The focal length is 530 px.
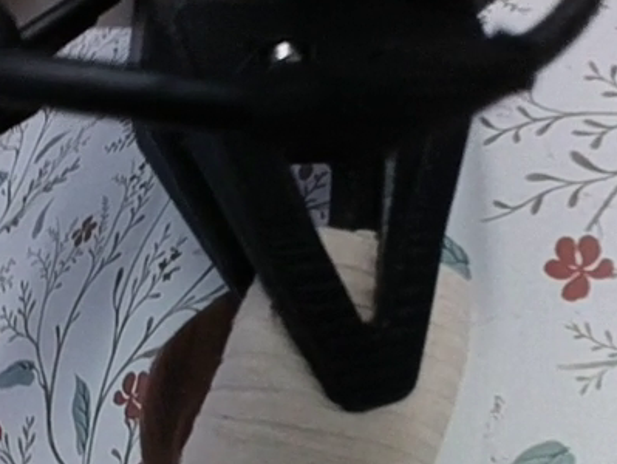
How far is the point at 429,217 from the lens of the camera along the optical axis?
9.7cm

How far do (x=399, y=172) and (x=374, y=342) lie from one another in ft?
0.105

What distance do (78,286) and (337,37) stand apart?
0.489ft

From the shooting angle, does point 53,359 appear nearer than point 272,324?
No

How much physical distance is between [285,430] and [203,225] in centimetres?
5.0

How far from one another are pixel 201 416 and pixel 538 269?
0.089 m

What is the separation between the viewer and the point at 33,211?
23.7 cm

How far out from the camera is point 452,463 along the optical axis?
0.347ft

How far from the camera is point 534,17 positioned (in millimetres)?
186

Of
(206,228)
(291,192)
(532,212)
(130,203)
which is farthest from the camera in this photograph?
(130,203)

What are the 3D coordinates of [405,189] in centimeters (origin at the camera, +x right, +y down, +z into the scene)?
(1.8, -0.8, 9.7)

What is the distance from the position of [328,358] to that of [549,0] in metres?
0.183

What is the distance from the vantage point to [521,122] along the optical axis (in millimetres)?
156

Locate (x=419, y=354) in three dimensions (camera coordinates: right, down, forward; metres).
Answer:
(0.021, 0.022, 0.093)

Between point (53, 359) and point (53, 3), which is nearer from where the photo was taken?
point (53, 3)

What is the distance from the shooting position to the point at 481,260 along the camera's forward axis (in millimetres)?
134

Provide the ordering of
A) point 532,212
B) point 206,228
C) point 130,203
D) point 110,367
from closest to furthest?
point 206,228 → point 532,212 → point 110,367 → point 130,203

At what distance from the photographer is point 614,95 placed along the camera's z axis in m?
0.149

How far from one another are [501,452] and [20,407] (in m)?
0.158

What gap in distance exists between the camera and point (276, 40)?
0.081 metres

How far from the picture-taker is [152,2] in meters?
0.085

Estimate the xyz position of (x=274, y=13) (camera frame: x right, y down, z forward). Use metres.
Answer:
(-0.005, -0.036, 0.082)
